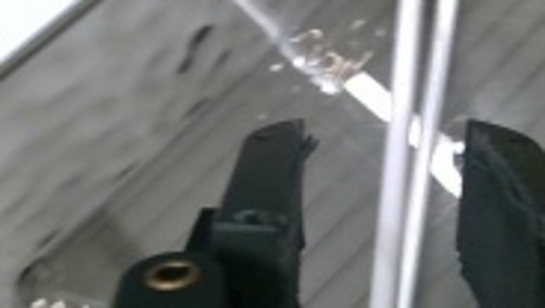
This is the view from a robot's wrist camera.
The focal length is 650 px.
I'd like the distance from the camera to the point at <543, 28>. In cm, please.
approximately 20.2 centimetres
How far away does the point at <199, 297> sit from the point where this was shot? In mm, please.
approximately 67 millimetres
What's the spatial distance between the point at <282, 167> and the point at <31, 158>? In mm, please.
approximately 106 millimetres
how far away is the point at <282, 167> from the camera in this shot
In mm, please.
approximately 89 millimetres
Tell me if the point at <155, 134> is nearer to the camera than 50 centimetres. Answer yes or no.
yes
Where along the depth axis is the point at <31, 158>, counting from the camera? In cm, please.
approximately 17.3 centimetres
